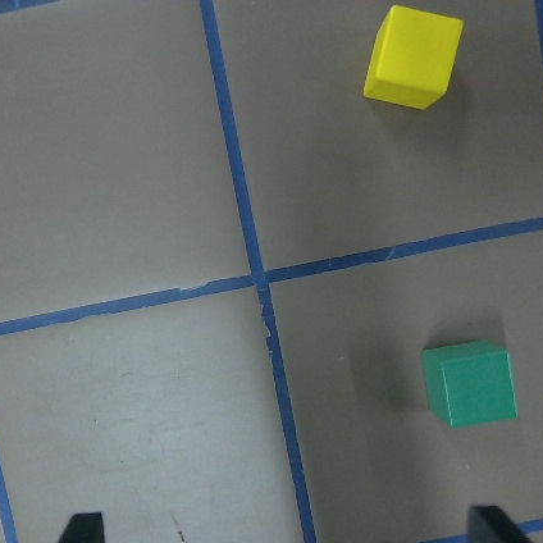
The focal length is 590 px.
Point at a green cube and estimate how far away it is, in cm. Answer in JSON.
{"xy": [469, 377], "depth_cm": 41.9}
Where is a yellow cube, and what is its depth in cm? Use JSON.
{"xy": [418, 41], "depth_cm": 39.3}
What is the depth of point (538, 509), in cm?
47.8
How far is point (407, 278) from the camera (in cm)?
46.1
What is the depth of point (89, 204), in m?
0.459
